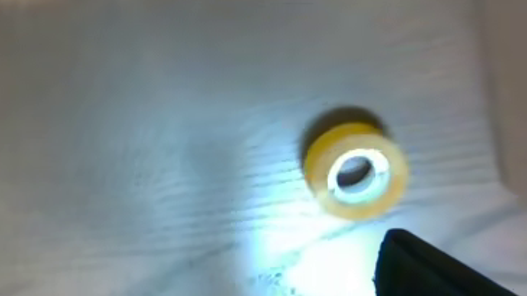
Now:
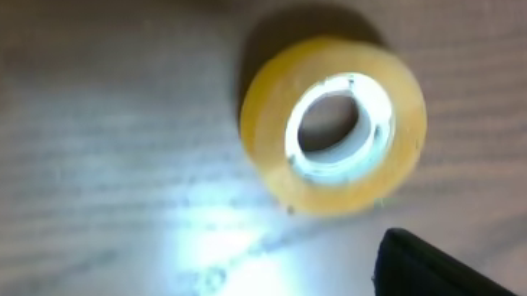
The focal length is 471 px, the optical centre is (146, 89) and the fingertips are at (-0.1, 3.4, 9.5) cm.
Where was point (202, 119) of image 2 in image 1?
[283, 169]
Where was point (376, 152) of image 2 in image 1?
[380, 187]
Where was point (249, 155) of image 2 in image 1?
[310, 189]
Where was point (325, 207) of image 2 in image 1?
[352, 216]
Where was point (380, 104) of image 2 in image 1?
[382, 162]
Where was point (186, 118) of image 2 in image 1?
[274, 170]
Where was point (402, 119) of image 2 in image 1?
[392, 170]
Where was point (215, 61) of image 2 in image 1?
[288, 138]
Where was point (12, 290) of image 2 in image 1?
[178, 266]
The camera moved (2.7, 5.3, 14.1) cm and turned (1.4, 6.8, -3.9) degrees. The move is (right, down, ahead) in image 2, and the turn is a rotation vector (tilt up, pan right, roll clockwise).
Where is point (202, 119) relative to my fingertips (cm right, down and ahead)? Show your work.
In image 1: (283, 169)
Lens distortion: small
Without the rotation = (283, 169) rotated by (-1.4, -6.8, 3.9) degrees = (219, 186)
Shift in y = 186 − 119 = 67 px
Pixels from centre = 186 − 89 = 97 px
Depth = (focal length × move down − pixels from centre × move ahead) / shift = (471 × 5.3 − 97 × 14.1) / 67 = (2496.3 − 1367.7) / 67 = 1128.6 / 67 = 16.8 cm
Right of the camera = (x − centre x) × depth / focal length = (202 − 146) × 16.8 / 471 = 2.0 cm
Down from the camera = (y − centre y) × depth / focal length = (119 − 89) × 16.8 / 471 = 1.1 cm
From the fingertips = (right, down, depth) − fingertips = (2.0, 1.1, 16.8) − (-0.1, 3.4, 9.5) = (2.1, -2.3, 7.3) cm
Between the fingers? no
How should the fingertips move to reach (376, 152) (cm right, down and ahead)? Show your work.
In image 1: (380, 187)
Lens distortion: small
Without the rotation = (380, 187) rotated by (-1.4, -6.8, 3.9) degrees = (308, 207)
Shift in x = 308 − 376 = -68 px
Pixels from centre = 308 − 146 = 162 px
Depth = (focal length × move right − pixels from centre × move ahead) / shift = (471 × 2.7 − 162 × 14.1) / (-68) = (1271.7 − 2284.2) / (-68) = -1012.5 / (-68) = 14.9 cm
Right of the camera = (x − centre x) × depth / focal length = (376 − 146) × 14.9 / 471 = 7.3 cm
Down from the camera = (y − centre y) × depth / focal length = (152 − 89) × 14.9 / 471 = 2.0 cm
From the fingertips = (right, down, depth) − fingertips = (7.3, 2.0, 14.9) − (-0.1, 3.4, 9.5) = (7.4, -1.4, 5.4) cm
Between the fingers? no
